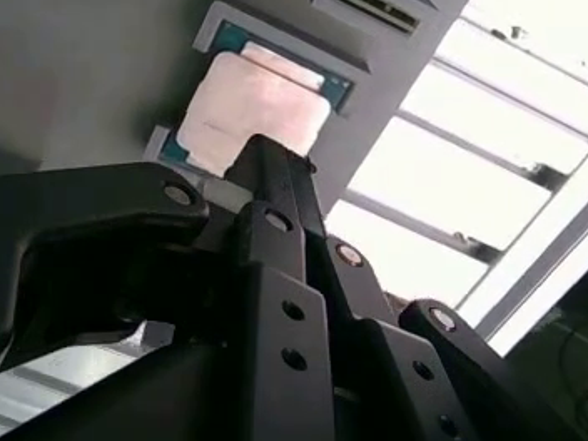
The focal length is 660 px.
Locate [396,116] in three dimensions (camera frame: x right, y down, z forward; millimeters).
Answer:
(37, -38, 246)

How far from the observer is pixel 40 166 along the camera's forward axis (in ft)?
0.800

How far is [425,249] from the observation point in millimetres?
280

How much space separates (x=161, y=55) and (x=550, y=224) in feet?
0.547

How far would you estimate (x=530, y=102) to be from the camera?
0.813 feet

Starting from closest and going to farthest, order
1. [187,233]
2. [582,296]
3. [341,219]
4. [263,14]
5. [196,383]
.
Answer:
1. [196,383]
2. [187,233]
3. [263,14]
4. [341,219]
5. [582,296]

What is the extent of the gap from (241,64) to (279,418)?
158 millimetres

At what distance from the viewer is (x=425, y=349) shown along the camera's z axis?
0.337ft

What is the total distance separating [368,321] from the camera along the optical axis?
104 millimetres

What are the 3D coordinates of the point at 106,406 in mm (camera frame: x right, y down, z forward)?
(-21, 21, 72)

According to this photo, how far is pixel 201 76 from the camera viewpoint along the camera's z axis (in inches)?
8.96

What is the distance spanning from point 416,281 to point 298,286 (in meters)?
0.195

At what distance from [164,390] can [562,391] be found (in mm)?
1596

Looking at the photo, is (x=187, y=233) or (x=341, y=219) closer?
(x=187, y=233)

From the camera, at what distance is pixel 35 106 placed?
231 millimetres

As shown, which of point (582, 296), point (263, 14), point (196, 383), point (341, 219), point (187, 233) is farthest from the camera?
point (582, 296)

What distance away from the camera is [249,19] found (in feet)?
0.680

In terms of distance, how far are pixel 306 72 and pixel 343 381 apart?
0.134 meters

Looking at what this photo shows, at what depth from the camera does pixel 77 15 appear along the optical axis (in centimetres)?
21.5

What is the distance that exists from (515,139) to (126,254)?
18.8 cm

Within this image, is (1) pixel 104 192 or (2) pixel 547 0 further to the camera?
(2) pixel 547 0

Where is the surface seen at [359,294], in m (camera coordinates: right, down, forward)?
(0.011, 0.013, 0.118)

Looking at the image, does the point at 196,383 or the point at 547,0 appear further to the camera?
the point at 547,0
